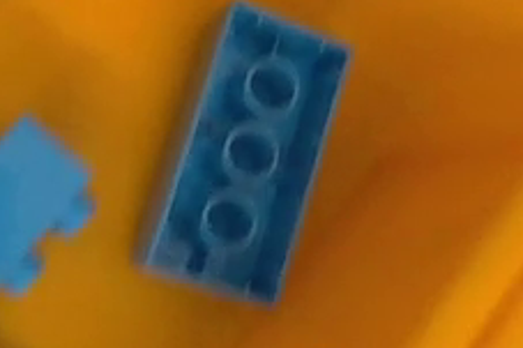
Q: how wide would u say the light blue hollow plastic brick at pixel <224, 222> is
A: 3.1 centimeters
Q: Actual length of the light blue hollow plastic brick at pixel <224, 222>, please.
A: 6.1 centimeters
